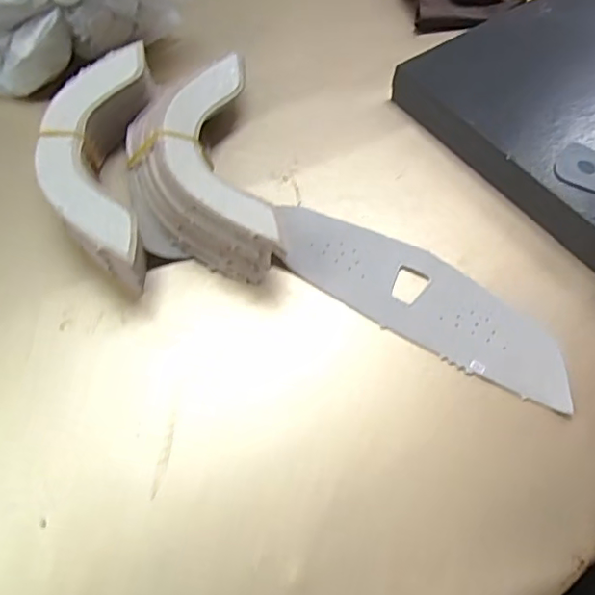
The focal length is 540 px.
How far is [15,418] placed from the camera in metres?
0.259

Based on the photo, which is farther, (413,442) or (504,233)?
(504,233)

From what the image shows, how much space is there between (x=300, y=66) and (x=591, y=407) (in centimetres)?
29.9

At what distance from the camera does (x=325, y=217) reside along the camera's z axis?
12.80 inches

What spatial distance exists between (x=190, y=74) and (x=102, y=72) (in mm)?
79

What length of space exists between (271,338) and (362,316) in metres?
0.051

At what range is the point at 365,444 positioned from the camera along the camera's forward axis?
272mm

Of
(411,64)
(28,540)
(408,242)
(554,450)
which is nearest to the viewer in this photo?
(28,540)

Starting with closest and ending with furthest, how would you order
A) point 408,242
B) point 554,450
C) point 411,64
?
point 554,450
point 408,242
point 411,64

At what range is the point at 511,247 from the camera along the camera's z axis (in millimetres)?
326

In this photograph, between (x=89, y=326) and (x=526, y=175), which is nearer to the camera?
(x=89, y=326)

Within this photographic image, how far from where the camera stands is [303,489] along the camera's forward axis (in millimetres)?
260

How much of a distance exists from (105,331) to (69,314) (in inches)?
0.89

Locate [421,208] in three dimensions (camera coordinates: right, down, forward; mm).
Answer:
(77, -55, 336)

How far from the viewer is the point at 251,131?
1.184ft

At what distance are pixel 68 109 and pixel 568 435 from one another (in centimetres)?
32.1

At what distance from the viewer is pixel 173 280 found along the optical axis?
301 millimetres

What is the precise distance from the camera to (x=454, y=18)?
1.410 ft

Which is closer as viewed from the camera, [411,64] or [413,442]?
[413,442]

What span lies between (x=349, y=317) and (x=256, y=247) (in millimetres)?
64

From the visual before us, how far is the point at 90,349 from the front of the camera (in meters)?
0.276

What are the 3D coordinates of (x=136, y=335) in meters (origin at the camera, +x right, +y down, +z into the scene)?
(-0.084, 0.020, 0.282)

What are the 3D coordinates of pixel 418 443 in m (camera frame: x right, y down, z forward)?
(0.061, 0.073, 0.271)
